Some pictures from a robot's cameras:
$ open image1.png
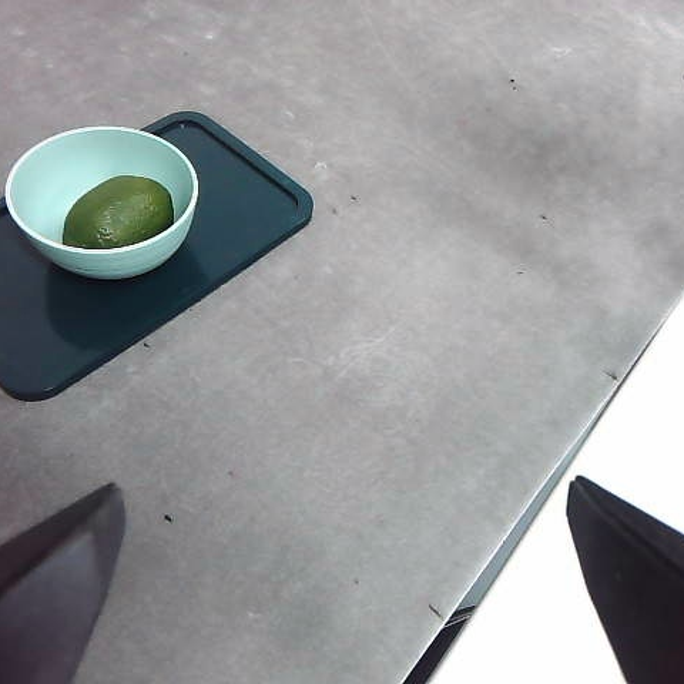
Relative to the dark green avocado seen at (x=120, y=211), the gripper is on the right.
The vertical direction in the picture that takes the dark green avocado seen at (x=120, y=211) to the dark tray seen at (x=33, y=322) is down.
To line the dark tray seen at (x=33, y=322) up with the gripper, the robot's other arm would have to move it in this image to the right.
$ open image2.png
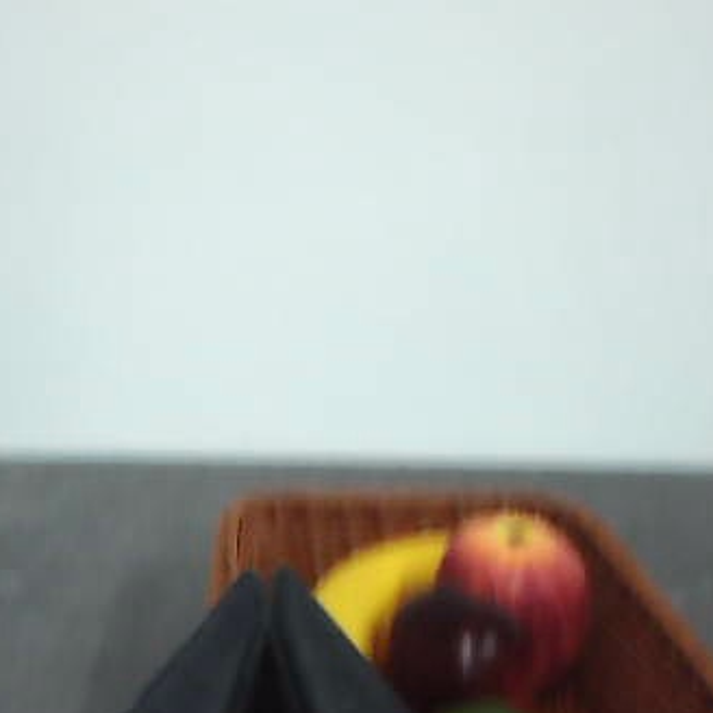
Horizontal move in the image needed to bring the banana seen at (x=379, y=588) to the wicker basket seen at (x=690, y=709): right.
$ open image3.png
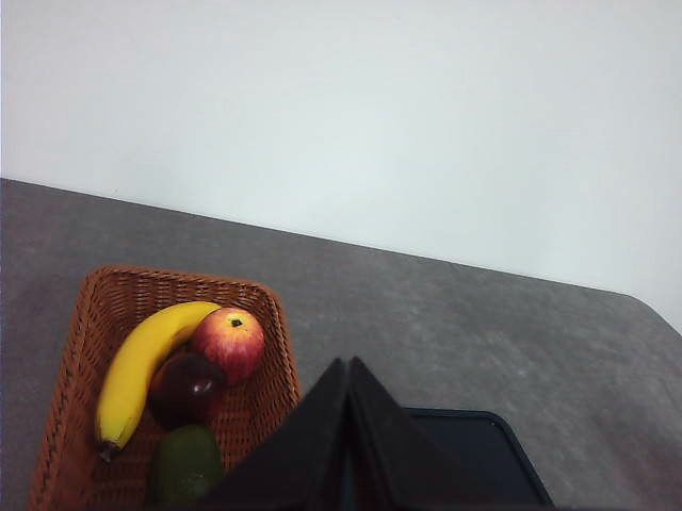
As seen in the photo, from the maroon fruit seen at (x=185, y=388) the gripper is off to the right.
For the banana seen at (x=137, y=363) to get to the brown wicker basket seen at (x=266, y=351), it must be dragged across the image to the right.
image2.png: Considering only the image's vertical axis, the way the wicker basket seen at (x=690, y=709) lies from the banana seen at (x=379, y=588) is down.
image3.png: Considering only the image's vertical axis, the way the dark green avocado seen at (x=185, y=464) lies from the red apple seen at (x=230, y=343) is down.
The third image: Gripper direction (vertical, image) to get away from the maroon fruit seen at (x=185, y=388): up.
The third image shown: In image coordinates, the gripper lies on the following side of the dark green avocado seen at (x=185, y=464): right.
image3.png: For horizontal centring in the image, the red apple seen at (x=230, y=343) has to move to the right.
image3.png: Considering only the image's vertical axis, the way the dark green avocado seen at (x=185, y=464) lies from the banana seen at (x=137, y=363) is down.
